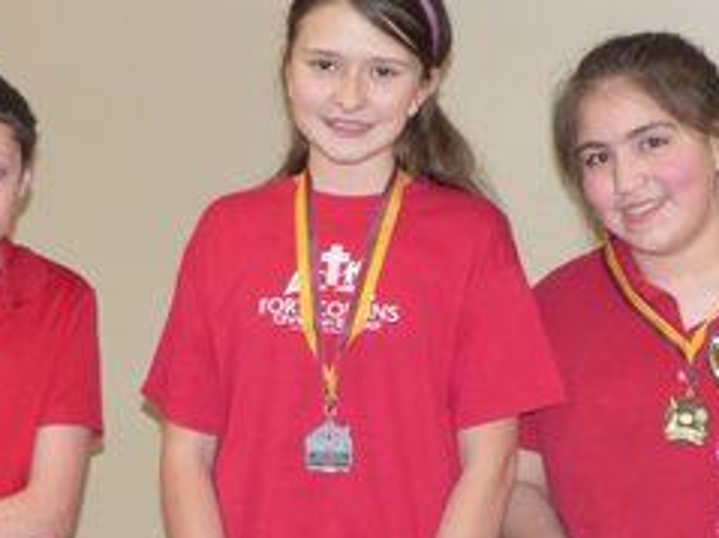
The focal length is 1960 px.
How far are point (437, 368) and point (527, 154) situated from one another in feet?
3.95

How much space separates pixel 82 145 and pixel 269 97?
1.22 ft

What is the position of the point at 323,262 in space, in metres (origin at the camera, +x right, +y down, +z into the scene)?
(-0.04, -0.01, 2.27)

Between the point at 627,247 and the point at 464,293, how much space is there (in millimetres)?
249

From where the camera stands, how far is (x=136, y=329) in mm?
3617

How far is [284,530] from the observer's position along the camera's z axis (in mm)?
2229

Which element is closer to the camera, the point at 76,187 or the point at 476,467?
the point at 476,467

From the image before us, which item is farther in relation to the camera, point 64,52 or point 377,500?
point 64,52

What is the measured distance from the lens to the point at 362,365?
2.23 meters

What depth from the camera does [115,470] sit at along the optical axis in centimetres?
365

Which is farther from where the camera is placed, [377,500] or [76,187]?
[76,187]

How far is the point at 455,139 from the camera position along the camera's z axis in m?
2.45

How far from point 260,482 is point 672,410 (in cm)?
48

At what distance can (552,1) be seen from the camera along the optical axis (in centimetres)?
334

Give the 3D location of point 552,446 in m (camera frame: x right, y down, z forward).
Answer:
(0.23, 0.21, 2.34)

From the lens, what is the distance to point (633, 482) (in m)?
2.26

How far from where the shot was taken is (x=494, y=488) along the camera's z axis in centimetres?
223

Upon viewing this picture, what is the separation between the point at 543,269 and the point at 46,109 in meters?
0.97

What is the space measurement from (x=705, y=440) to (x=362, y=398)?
0.39 meters

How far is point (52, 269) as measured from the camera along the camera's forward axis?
2634 millimetres

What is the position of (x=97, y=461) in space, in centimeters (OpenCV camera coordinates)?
(-49, 36, 365)
